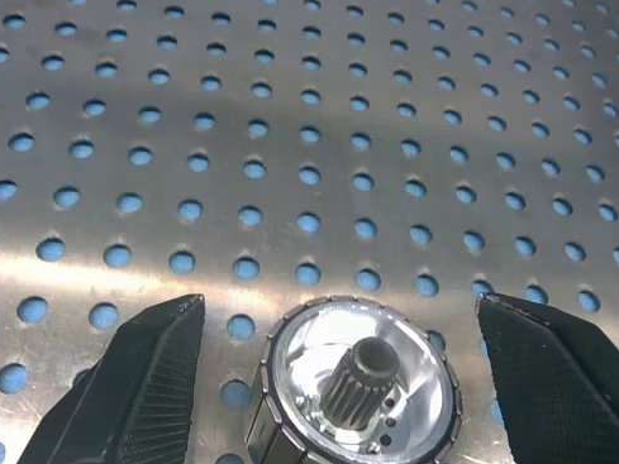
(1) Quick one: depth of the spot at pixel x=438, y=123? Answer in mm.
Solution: 189 millimetres.
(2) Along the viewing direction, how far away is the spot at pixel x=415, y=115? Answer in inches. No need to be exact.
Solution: 7 inches.
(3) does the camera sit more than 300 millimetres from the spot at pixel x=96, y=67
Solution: No.
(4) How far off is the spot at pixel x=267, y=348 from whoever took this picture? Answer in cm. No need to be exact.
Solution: 10 centimetres.
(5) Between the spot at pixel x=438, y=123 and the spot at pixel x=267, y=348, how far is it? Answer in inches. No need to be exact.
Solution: 5 inches.
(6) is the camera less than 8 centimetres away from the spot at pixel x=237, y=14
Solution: No.
